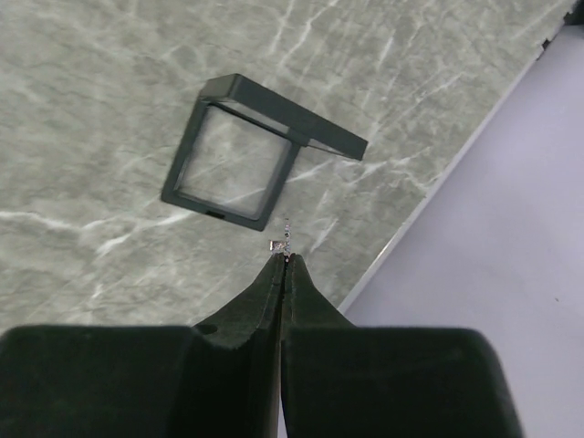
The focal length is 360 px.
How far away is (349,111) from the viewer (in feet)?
0.809

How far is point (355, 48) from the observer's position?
0.232 metres

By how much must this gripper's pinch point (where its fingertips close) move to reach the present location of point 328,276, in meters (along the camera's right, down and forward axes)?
(0.029, 0.030, 0.141)

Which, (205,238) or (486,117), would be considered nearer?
(205,238)

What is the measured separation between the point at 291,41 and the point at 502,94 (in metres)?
0.190

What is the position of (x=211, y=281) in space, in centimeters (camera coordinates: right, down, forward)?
(-6.1, 4.5, 25.1)

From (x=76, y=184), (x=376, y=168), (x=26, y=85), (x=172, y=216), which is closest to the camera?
(x=26, y=85)

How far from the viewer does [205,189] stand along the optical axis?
225 millimetres

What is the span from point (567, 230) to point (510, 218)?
1.58 inches

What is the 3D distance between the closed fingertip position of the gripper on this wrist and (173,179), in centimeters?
9.8

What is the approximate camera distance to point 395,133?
0.267m

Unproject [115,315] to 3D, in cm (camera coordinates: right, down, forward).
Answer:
(-11.9, 6.4, 23.2)

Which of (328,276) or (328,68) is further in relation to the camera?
(328,276)

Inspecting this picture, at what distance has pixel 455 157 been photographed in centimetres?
30.0

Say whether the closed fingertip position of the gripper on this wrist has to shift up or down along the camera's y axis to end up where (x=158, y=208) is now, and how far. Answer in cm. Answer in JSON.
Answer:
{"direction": "up", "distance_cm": 2.4}

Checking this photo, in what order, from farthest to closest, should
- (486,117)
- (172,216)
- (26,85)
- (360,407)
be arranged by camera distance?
(486,117) > (172,216) > (26,85) > (360,407)

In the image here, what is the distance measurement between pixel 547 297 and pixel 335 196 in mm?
161

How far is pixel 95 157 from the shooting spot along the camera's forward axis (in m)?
0.196

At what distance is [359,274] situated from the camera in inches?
11.89

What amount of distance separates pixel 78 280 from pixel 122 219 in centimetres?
4.6

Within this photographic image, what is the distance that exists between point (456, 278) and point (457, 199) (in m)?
0.076

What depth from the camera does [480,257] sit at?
0.948 feet

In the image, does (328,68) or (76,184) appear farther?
(328,68)

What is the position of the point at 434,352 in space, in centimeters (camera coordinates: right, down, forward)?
(1.2, 1.2, 3.2)

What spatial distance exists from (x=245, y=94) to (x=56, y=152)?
0.119m

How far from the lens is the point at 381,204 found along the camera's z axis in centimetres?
28.5

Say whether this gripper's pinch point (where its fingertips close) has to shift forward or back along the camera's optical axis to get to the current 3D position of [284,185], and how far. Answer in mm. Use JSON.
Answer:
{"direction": "forward", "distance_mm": 87}
